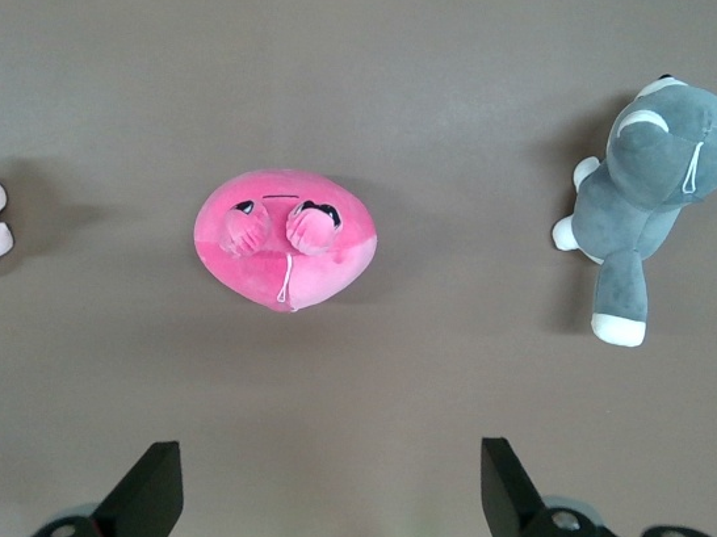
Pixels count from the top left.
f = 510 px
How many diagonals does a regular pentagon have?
A regular pentagon has five diagonals.
camera distance: the spot at [19, 17] less than the spot at [286, 236]?
nope
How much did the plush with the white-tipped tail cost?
Can't tell from the photo
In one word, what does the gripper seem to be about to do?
Grasping
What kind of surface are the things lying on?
A plain, smooth greyish-beige surface
